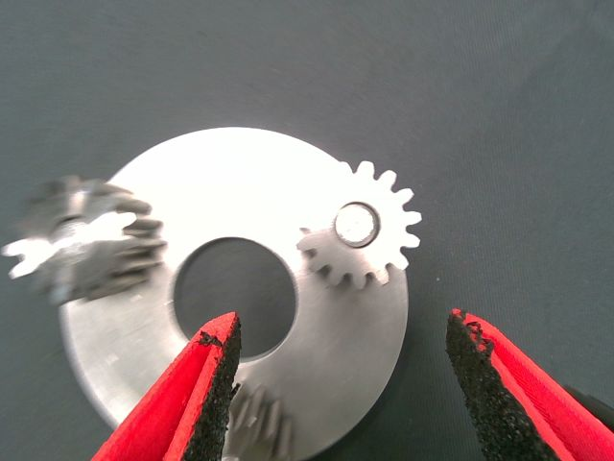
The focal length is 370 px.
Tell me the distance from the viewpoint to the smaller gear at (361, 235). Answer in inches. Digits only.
5.4

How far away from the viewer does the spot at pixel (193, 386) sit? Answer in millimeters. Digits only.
72

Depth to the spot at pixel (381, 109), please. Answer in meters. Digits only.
0.157

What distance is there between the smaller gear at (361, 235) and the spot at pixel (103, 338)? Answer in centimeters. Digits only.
11.1

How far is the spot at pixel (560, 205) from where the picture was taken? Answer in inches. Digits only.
6.2

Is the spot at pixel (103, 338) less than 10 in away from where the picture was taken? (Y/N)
Y.

